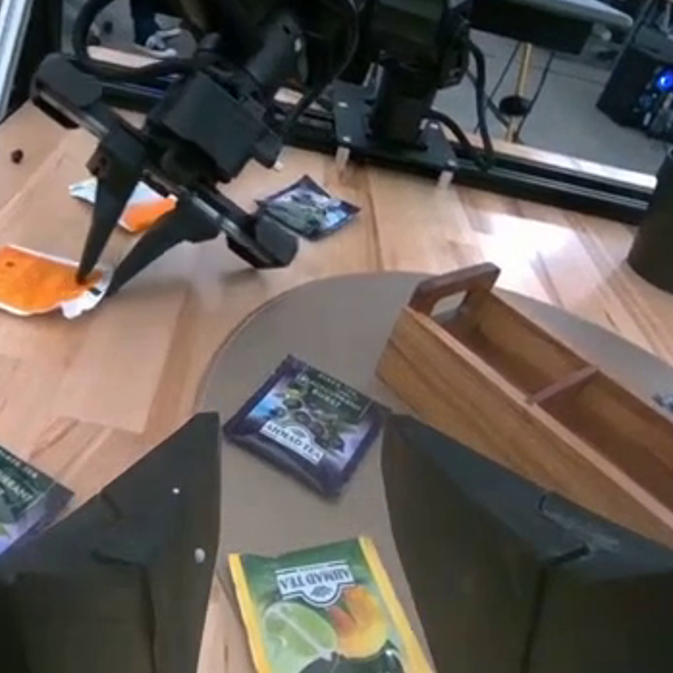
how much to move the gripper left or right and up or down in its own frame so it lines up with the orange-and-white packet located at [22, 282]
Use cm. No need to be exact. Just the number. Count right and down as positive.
[-15, 5]
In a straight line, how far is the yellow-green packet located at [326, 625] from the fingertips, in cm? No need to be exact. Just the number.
16
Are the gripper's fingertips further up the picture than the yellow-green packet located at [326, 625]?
yes
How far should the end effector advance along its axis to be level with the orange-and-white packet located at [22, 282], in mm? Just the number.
264
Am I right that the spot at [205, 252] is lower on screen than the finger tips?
no
